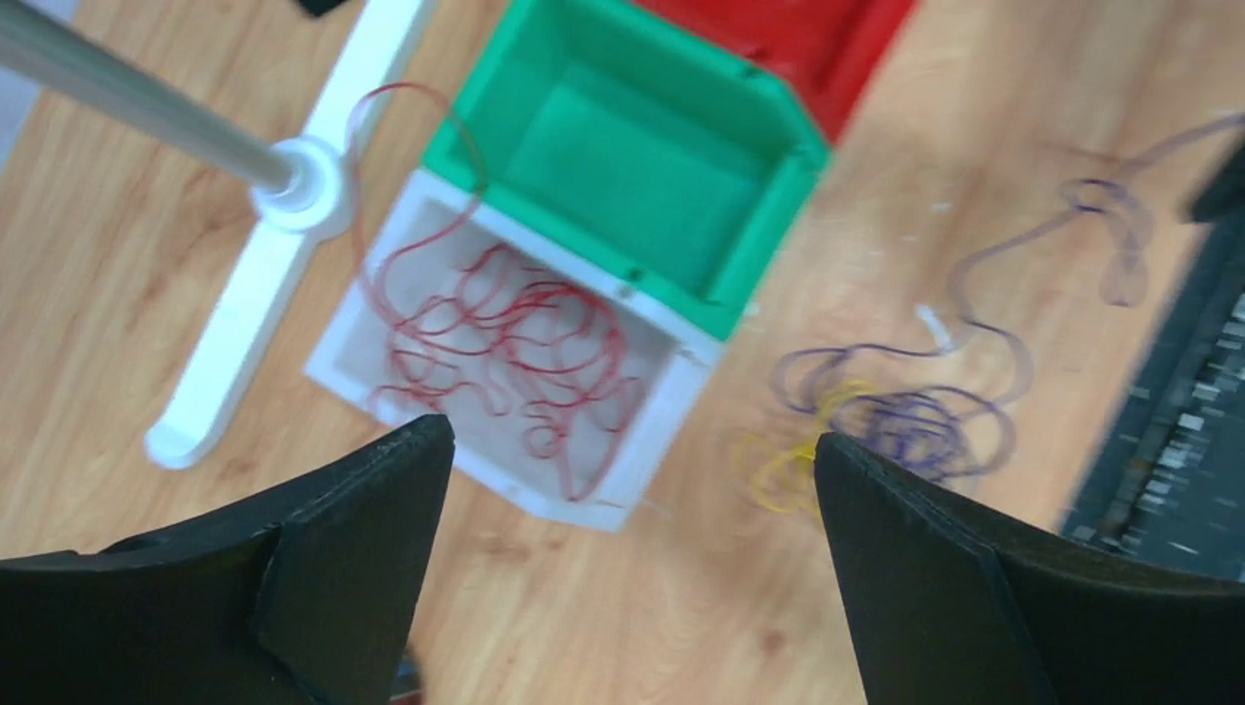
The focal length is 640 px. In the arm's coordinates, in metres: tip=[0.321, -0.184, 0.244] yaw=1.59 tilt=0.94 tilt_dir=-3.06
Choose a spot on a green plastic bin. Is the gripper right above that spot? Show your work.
Green plastic bin: pixel (655, 147)
Where the gripper would land: (669, 415)
Gap right in the picture ≈ -0.011 m
Gap up in the picture ≈ 0.158 m
Picture right, in the arm's axes = (cos(yaw), sin(yaw)) = (cos(1.59), sin(1.59)) = (-0.019, 1.000)
Picture up, in the arm's axes = (-sin(yaw), cos(yaw)) = (-1.000, -0.019)
Move = gap right · picture right + gap up · picture up = -0.011 · (-0.019, 1.000) + 0.158 · (-1.000, -0.019) = (-0.158, -0.014) m
Goal = tip + move = (0.321, -0.184) + (-0.158, -0.014) = (0.163, -0.198) m
Distance to move = √((-0.158)² + (-0.014)²) = 0.159 m
Lined up (within 0.02 m)? 0.159 ≥ 0.02, so no
